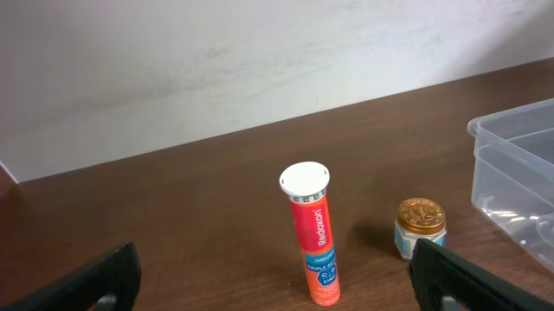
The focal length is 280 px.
### How broad is the white cap?
1.3 inches

### Let me know the depth of the small gold-lidded jar.
9.5 inches

### How far is the container at pixel (x=512, y=194) from me, looking through this camera?
10.0 inches

### dist the container at pixel (x=512, y=194) to the white cap at pixel (x=305, y=177)?
8.3 inches

